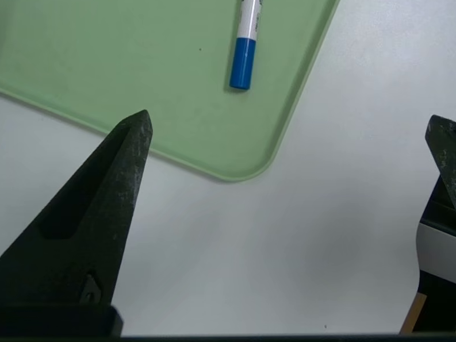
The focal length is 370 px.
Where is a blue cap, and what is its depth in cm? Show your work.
Pixel: (244, 53)
Endpoints: (239, 88), (246, 38)
Size in the image = sqrt((246 - 239)^2 + (88 - 38)^2) = 50 px
Actual size ≈ 3.9 cm
Distance from the camera = focal length * actual size / size in the image = 370 * 3.9 / 50 = 28.9 cm
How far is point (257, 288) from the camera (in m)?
0.314
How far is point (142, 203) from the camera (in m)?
0.303
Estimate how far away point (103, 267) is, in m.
0.083
